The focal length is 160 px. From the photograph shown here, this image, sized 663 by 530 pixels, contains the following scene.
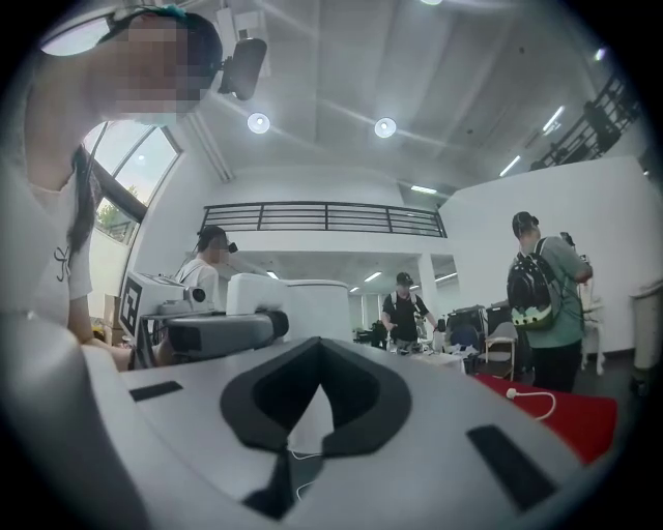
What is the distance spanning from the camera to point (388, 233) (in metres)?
2.96

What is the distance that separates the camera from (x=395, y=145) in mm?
3118

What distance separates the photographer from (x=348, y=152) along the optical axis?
3281 millimetres

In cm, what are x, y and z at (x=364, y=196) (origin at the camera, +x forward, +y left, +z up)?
(326.4, -77.6, 152.3)

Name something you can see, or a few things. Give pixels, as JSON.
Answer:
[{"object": "kettle", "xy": [300, 305]}]

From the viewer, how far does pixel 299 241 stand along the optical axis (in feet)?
9.57

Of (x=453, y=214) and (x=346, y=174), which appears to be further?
(x=346, y=174)

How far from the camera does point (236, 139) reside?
258.6 centimetres

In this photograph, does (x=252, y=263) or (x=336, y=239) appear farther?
(x=252, y=263)

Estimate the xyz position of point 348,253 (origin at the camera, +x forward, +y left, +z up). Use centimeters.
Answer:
(296.8, -37.3, 22.3)

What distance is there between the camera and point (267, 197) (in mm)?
3168

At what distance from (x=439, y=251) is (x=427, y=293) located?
95.2cm

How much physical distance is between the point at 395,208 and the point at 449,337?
2698mm

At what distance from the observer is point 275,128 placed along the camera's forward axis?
262.7 centimetres

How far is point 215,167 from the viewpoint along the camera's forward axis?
271.5cm

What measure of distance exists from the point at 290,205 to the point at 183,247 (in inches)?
92.61

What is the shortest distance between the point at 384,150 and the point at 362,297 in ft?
13.89
